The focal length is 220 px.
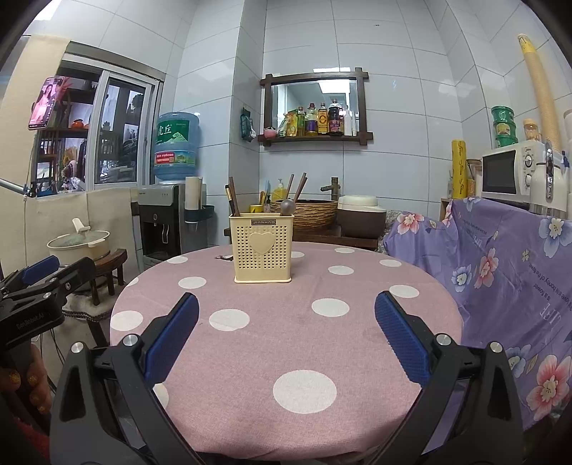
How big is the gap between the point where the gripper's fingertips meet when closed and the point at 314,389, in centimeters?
16.2

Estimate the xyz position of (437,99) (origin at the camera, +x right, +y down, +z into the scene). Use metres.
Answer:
(1.053, -0.918, 1.053)

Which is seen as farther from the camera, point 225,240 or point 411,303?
point 225,240

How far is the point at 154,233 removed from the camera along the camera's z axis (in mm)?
1089

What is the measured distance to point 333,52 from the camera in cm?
119.7

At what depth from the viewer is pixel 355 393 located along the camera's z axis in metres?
0.187

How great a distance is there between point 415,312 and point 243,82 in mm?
1486

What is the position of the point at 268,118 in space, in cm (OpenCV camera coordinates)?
(-13.2, -80.4, 142.8)

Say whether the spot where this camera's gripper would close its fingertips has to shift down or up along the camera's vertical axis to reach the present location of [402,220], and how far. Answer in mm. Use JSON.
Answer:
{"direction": "up", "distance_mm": 86}

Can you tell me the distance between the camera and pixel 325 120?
4.119ft

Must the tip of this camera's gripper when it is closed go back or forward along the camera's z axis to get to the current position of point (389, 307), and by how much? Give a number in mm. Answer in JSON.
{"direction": "back", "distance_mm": 38}

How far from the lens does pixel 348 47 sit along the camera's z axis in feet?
3.788

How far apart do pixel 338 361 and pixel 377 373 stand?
56mm

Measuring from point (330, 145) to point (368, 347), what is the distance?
52.21 inches

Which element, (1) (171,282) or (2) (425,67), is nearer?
(1) (171,282)

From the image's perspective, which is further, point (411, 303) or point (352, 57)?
point (352, 57)

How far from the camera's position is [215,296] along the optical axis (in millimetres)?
421

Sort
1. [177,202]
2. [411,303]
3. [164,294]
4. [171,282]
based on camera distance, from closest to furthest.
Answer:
[411,303] → [164,294] → [171,282] → [177,202]

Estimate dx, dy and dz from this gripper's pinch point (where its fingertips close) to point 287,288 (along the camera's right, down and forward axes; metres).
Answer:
(0.001, 0.090, 0.340)

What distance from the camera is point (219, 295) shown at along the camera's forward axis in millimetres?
429

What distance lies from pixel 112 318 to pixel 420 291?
637mm

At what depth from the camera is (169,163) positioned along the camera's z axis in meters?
1.004

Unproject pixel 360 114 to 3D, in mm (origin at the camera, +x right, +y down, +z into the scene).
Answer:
(482, -758, 1229)

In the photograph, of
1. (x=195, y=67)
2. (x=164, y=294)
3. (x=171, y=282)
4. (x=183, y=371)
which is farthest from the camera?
(x=195, y=67)

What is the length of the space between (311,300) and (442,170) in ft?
4.428

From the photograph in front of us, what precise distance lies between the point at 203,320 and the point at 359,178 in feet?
4.212

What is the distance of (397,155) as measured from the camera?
1241 mm
